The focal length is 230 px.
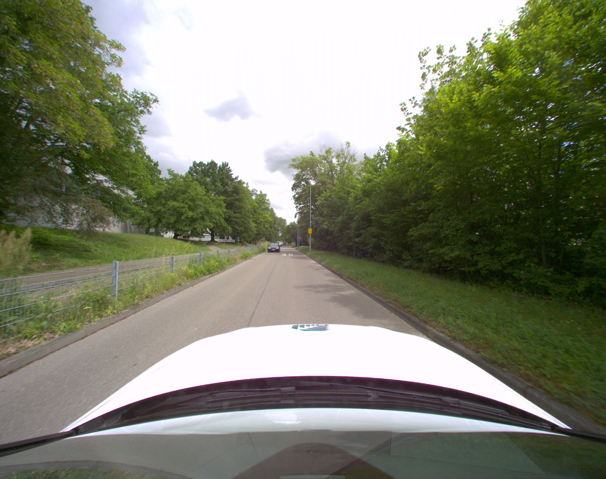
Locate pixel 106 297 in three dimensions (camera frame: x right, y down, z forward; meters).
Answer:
(-4.03, 1.18, 4.57)

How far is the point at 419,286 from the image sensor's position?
5.61m

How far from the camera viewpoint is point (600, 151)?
11.7 feet

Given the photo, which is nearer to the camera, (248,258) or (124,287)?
(124,287)

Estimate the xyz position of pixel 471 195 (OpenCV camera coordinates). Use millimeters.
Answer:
(6174, -1592, 8511)

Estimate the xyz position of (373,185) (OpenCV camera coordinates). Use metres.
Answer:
(4.16, -3.28, 14.33)

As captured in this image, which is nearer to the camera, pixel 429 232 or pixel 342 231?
pixel 429 232

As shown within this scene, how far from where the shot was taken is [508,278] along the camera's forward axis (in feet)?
18.6

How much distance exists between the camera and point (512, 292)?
468 centimetres

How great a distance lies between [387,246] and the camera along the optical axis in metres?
11.1

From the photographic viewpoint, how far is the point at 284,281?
8.70 m

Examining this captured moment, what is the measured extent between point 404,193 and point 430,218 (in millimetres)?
2164

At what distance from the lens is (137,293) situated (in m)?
5.33

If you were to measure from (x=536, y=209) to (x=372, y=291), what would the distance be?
3.93m

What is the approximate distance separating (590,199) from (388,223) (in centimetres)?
762

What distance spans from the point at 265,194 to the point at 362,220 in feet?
190

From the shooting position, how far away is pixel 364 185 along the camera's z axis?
41.6 ft

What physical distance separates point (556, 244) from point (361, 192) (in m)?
12.4

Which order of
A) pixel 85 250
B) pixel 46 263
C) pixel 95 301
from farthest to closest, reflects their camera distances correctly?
pixel 85 250 → pixel 46 263 → pixel 95 301

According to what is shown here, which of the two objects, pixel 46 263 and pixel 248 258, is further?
pixel 248 258

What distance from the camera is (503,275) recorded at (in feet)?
20.4

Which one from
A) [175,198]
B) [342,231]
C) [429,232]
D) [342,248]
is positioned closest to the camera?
[429,232]

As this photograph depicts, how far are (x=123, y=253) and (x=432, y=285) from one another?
18.8 m
